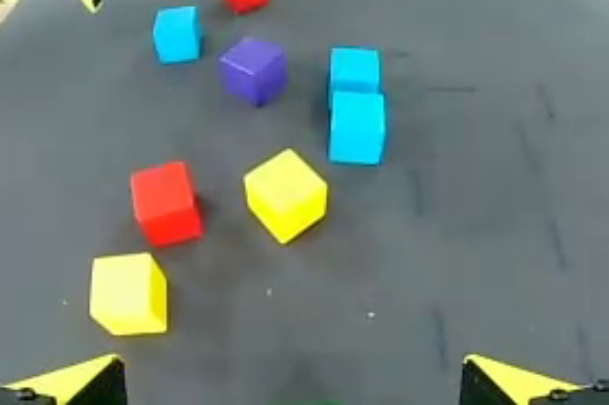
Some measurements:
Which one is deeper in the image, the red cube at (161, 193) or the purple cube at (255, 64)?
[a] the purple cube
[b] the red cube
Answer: [a] the purple cube
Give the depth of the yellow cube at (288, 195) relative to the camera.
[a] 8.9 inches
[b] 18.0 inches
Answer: [a] 8.9 inches
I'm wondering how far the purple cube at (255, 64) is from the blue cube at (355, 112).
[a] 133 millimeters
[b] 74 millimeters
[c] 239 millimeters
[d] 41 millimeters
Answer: [b] 74 millimeters
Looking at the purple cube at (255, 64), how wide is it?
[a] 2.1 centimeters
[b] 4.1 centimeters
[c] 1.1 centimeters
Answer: [b] 4.1 centimeters
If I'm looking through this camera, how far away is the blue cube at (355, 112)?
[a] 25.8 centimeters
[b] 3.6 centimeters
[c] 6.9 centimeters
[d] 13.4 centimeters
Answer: [a] 25.8 centimeters
